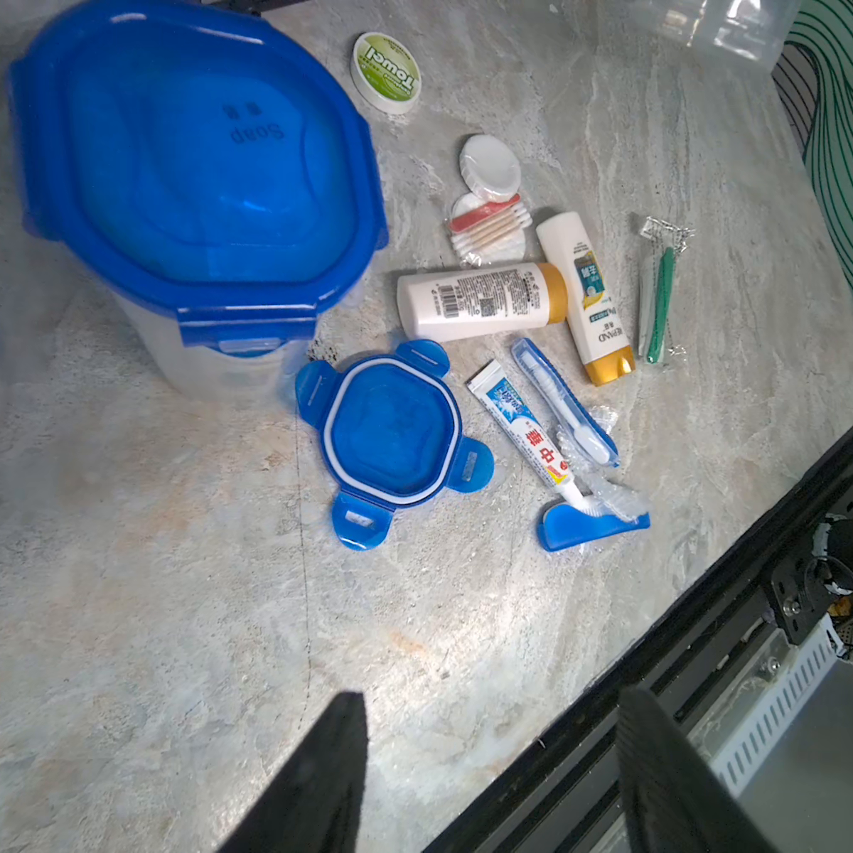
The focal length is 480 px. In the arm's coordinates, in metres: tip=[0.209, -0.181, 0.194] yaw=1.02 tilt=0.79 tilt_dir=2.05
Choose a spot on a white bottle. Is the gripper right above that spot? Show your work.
White bottle: at (487, 300)
Going straight down, the gripper lands at: (331, 595)
Error right in the image ≈ 0.086 m
Error up in the image ≈ 0.172 m
Image right, in the arm's axes = (cos(yaw), sin(yaw)) = (cos(1.02), sin(1.02)) = (0.523, 0.852)
Image up, in the arm's axes = (-sin(yaw), cos(yaw)) = (-0.852, 0.523)
Move = error right · image right + error up · image up = 0.086 · (0.523, 0.852) + 0.172 · (-0.852, 0.523) = (-0.102, 0.163) m
Target = tip + move = (0.209, -0.181) + (-0.102, 0.163) = (0.107, -0.018) m
Distance to move = √((-0.102)² + 0.163²) = 0.192 m
Lined up (within 0.02 m)? 0.192 ≥ 0.02, so no
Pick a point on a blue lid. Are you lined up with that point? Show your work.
Blue lid: at (198, 158)
Going straight down, the gripper lands at: (331, 595)
Error right in the image ≈ -0.065 m
Error up in the image ≈ 0.122 m
Image right, in the arm's axes = (cos(yaw), sin(yaw)) = (cos(1.02), sin(1.02)) = (0.523, 0.852)
Image up, in the arm's axes = (-sin(yaw), cos(yaw)) = (-0.852, 0.523)
Move = error right · image right + error up · image up = -0.065 · (0.523, 0.852) + 0.122 · (-0.852, 0.523) = (-0.138, 0.008) m
Target = tip + move = (0.209, -0.181) + (-0.138, 0.008) = (0.071, -0.173) m
Distance to move = √((-0.138)² + 0.008²) = 0.138 m
Lined up (within 0.02 m)? 0.138 ≥ 0.02, so no
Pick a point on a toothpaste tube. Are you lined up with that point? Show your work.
Toothpaste tube: at (492, 386)
Going straight down, the gripper lands at: (331, 595)
Error right in the image ≈ 0.097 m
Error up in the image ≈ 0.122 m
Image right, in the arm's axes = (cos(yaw), sin(yaw)) = (cos(1.02), sin(1.02)) = (0.523, 0.852)
Image up, in the arm's axes = (-sin(yaw), cos(yaw)) = (-0.852, 0.523)
Move = error right · image right + error up · image up = 0.097 · (0.523, 0.852) + 0.122 · (-0.852, 0.523) = (-0.053, 0.146) m
Target = tip + move = (0.209, -0.181) + (-0.053, 0.146) = (0.156, -0.035) m
Distance to move = √((-0.053)² + 0.146²) = 0.155 m
Lined up (within 0.02 m)? 0.155 ≥ 0.02, so no
